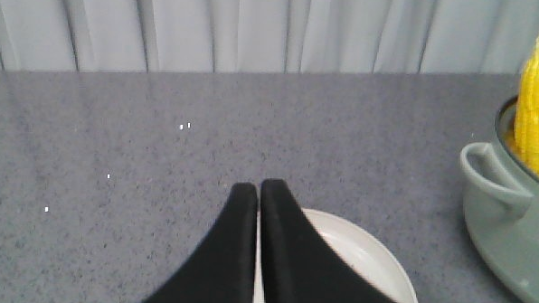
**Question:** how much the gripper must go left-right, up-down and front-back for touching the cream plate? Answer in a sentence.
**Answer:** You'd move 4.1 in to the right, 8.9 in down and 9.9 in forward.

**Question:** Please identify which of the corn and the pot is closest to the gripper fingertips. Tell me briefly.
**Answer:** closer: the pot

